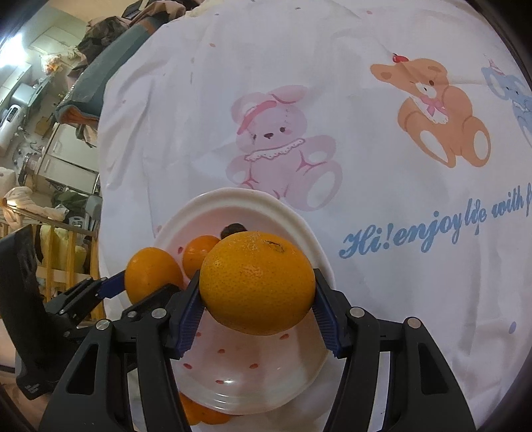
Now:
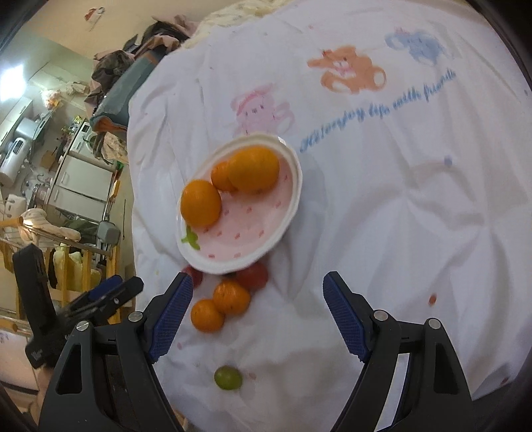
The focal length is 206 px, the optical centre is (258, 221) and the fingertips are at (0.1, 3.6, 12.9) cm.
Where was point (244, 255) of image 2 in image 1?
[229, 392]
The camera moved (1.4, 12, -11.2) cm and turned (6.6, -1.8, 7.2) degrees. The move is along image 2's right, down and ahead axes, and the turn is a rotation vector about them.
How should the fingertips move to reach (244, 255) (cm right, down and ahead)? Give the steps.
Match in image 1: (229, 392)
Lens distortion: too large to triangulate
Depth: about 22.5 cm
Right of the camera = (x - centre x) * depth / focal length = (244 - 258) * 22.5 / 206 = -1.5 cm
Down from the camera = (y - centre y) * depth / focal length = (255 - 221) * 22.5 / 206 = 3.7 cm
From the fingertips = (right, down, depth) - fingertips = (-1.5, 3.7, 22.5) - (0.1, 3.6, 12.9) = (-1.6, 0.1, 9.6) cm
Would the fingertips close on that exact spot? no
